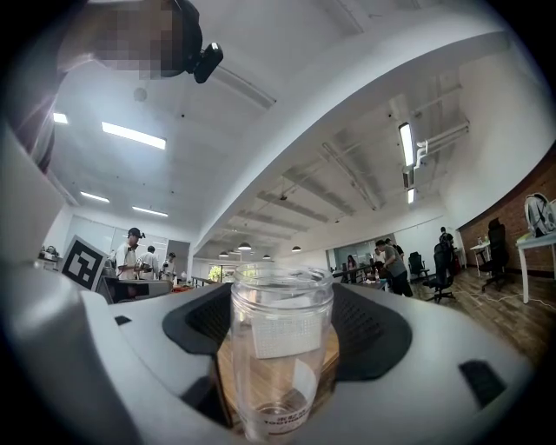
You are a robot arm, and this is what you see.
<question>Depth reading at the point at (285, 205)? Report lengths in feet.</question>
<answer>16.3 feet</answer>
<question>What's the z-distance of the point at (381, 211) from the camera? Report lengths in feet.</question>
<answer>16.2 feet</answer>
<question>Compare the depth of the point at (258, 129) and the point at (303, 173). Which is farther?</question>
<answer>the point at (303, 173)</answer>
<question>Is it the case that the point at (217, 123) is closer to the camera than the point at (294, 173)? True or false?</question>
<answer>true</answer>
